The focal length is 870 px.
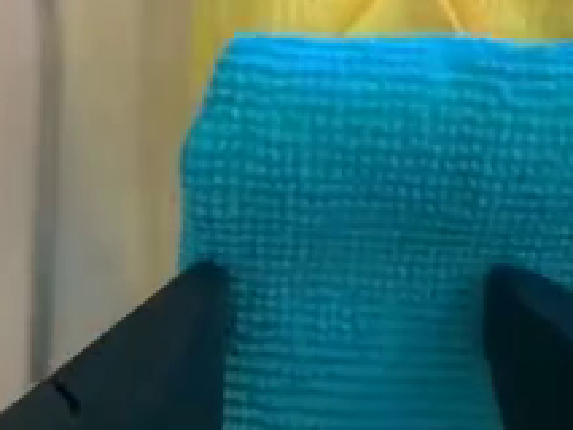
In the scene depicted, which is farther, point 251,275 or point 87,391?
point 251,275

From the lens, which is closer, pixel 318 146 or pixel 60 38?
pixel 318 146

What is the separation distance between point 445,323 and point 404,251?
0.01m

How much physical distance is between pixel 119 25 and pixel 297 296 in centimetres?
9.4

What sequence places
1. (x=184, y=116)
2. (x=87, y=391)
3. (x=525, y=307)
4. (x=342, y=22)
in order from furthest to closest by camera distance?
(x=184, y=116) > (x=342, y=22) > (x=525, y=307) > (x=87, y=391)

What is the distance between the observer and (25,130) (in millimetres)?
180

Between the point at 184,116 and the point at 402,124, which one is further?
the point at 184,116

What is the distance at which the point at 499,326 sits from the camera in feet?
0.34

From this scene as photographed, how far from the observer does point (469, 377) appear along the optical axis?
109 mm

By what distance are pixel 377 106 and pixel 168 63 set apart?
0.09 metres

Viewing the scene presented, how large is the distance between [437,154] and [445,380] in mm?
28

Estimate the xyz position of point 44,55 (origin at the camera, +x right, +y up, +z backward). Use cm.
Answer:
(-5.0, 3.3, -18.0)

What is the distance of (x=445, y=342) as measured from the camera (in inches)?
4.26

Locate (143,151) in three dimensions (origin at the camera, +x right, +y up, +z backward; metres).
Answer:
(-0.029, 0.013, -0.178)

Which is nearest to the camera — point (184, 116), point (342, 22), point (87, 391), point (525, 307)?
point (87, 391)

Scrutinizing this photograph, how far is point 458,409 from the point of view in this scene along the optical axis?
109 millimetres

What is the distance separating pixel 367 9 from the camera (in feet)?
0.44

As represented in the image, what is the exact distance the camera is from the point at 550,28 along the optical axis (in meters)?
0.14

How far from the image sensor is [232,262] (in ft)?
0.35

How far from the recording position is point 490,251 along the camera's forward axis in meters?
0.11

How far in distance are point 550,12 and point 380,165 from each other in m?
0.06

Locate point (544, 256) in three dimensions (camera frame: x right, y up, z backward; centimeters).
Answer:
(3.1, -0.5, -10.6)

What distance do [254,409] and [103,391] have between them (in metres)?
0.04
